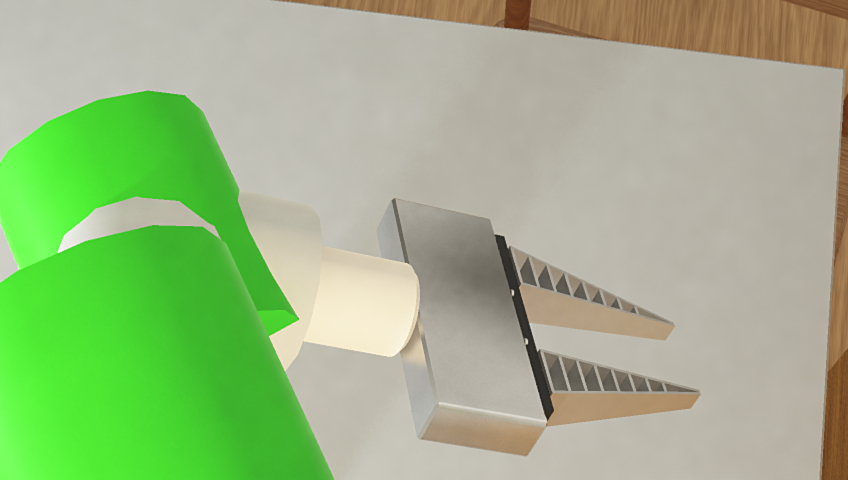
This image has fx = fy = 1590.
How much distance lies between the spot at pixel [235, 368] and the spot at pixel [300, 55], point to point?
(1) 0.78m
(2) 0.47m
(1) 0.78m
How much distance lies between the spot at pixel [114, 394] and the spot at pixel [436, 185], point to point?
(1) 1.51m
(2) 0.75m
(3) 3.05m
(2) 0.75m
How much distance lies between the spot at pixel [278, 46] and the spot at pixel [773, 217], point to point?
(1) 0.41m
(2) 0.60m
(1) 0.41m
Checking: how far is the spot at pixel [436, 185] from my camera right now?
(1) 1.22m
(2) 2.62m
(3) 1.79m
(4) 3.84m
(1) 1.22m
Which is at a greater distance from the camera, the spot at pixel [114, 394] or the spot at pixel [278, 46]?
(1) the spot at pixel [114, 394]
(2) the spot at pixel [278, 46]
(2) the spot at pixel [278, 46]
